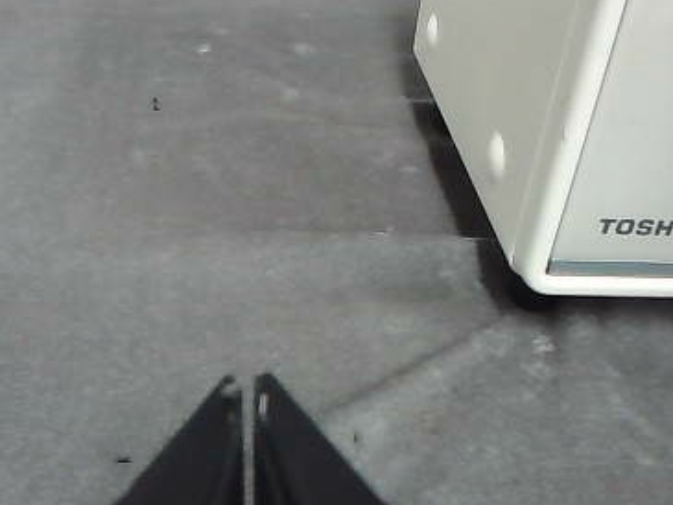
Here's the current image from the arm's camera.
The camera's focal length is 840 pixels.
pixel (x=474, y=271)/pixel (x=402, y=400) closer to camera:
Pixel (x=402, y=400).
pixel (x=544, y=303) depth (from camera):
0.338 m.
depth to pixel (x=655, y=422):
0.295 m.
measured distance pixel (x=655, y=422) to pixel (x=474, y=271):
0.088 m.
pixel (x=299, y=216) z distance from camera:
0.374 m.
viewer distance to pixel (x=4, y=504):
0.240 m.
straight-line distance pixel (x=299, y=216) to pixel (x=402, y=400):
0.114 m.
